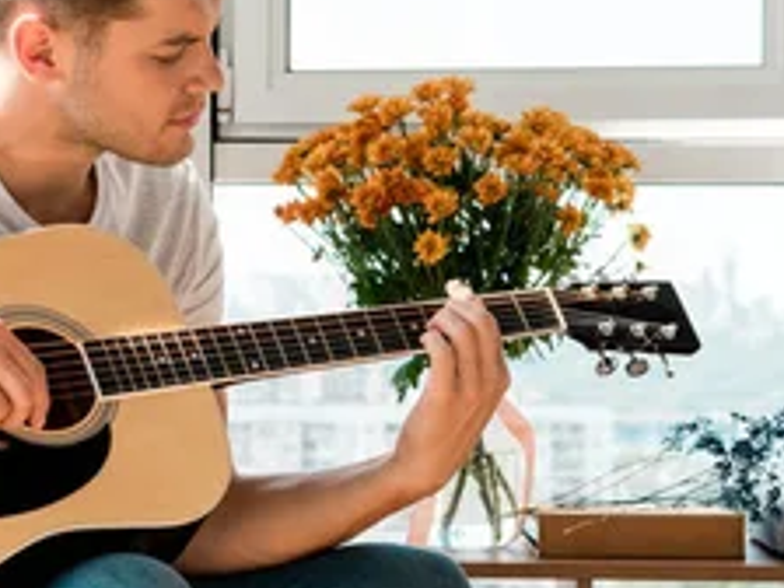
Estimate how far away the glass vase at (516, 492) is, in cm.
303.9
